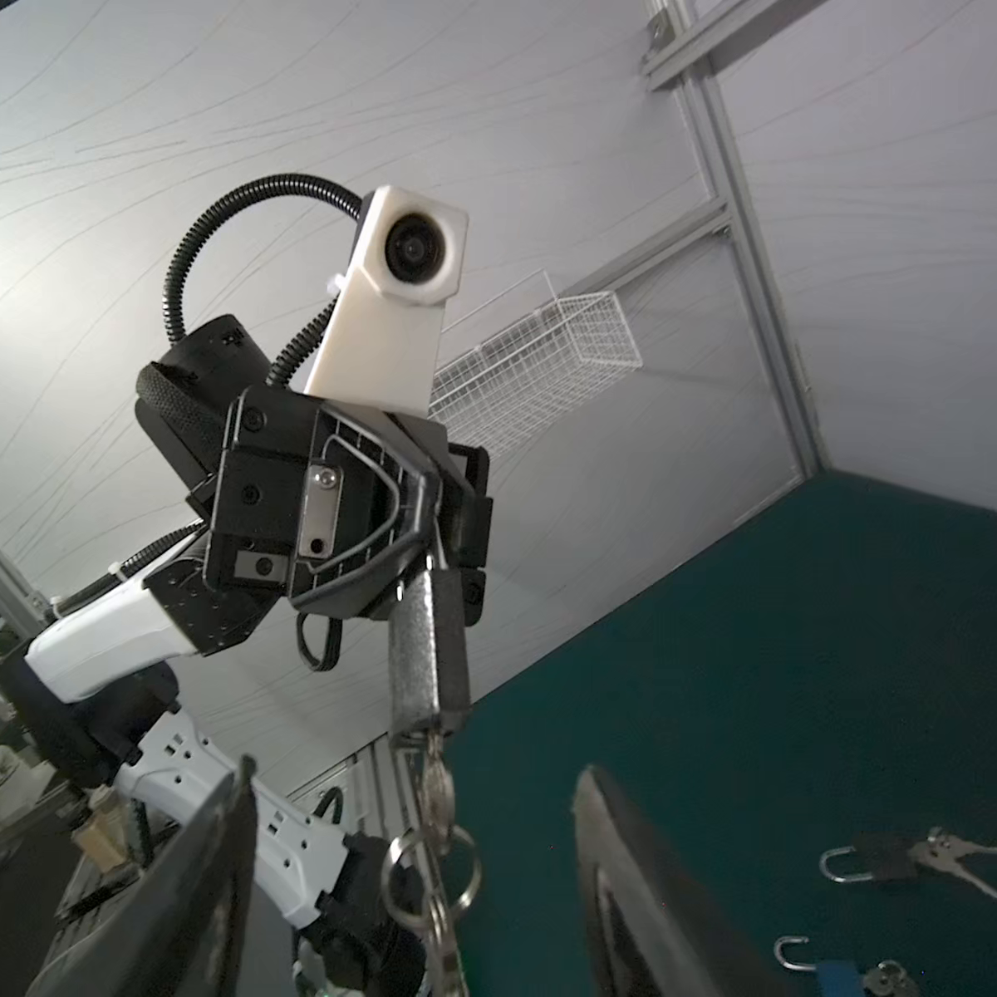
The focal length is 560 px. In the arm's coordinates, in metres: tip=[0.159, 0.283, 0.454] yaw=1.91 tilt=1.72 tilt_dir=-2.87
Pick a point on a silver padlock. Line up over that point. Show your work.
Silver padlock: at (426, 656)
Spot straight below the gripper: below the picture
Gap right in the picture ≈ 0.007 m
Gap up in the picture ≈ 0.023 m
Picture right, in the arm's axes = (cos(yaw), sin(yaw)) = (cos(1.91), sin(1.91)) = (-0.333, 0.943)
Picture up, in the arm's axes = (-sin(yaw), cos(yaw)) = (-0.943, -0.333)
Move = gap right · picture right + gap up · picture up = 0.007 · (-0.333, 0.943) + 0.023 · (-0.943, -0.333) = (-0.024, -0.001) m
Goal = tip + move = (0.159, 0.283) + (-0.024, -0.001) = (0.135, 0.282) m
Length of the move = √((-0.024)² + (-0.001)²) = 0.024 m
Lined up already (within 0.02 m)? 0.024 ≥ 0.02, so no
